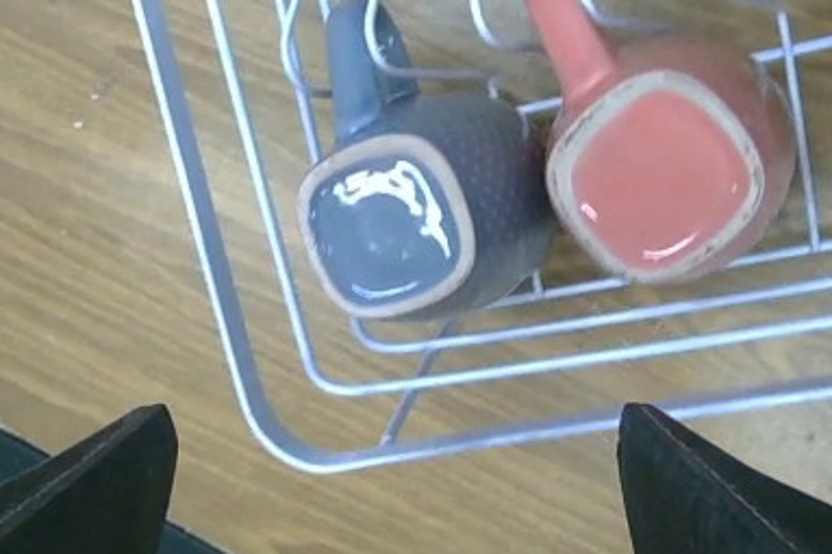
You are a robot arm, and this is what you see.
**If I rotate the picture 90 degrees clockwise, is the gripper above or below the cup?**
above

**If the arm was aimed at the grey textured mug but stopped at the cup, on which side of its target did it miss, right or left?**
right

